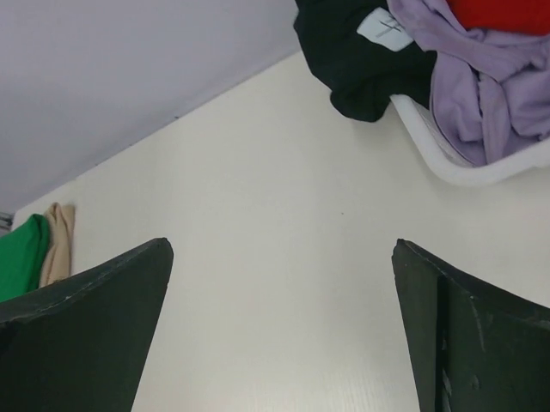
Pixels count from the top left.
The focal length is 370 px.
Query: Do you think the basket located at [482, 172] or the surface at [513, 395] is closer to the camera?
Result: the surface at [513, 395]
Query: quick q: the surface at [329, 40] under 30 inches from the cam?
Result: yep
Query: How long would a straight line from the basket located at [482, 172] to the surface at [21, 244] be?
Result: roughly 30.0 inches
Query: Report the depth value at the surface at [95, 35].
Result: roughly 20.1 inches
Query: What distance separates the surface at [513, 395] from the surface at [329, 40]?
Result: roughly 13.7 inches
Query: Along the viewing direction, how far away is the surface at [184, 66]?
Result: roughly 22.4 inches
